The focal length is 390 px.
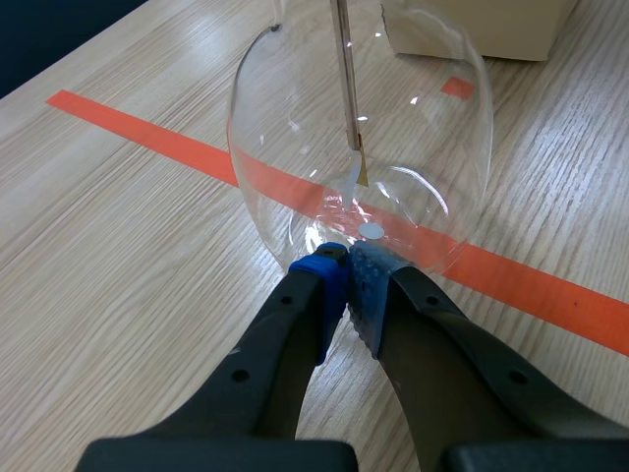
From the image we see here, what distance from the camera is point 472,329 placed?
0.078m

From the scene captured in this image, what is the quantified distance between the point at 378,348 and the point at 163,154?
0.204 m

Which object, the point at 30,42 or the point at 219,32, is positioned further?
the point at 30,42

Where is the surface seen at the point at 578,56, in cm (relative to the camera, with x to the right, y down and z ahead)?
(14.9, -10.8, 21.9)

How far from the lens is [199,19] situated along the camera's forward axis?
1.202ft

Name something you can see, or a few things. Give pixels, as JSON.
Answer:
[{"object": "glass flask", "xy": [432, 129]}]

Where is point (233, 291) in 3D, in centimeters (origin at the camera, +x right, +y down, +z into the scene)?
(-3.9, 2.2, 17.8)

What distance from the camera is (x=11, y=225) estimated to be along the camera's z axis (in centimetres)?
24.3

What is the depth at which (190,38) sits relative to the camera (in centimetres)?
34.6

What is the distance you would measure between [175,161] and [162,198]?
3.1 centimetres

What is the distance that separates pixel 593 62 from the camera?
21.4 cm

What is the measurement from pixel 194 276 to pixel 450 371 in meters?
0.142

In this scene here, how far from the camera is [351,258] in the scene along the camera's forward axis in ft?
0.396

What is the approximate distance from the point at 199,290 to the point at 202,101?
6.29 inches

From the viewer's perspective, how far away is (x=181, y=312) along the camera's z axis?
0.178 meters

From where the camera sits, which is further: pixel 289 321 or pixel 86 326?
pixel 86 326

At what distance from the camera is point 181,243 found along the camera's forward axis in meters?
0.203

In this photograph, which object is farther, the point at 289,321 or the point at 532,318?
the point at 532,318
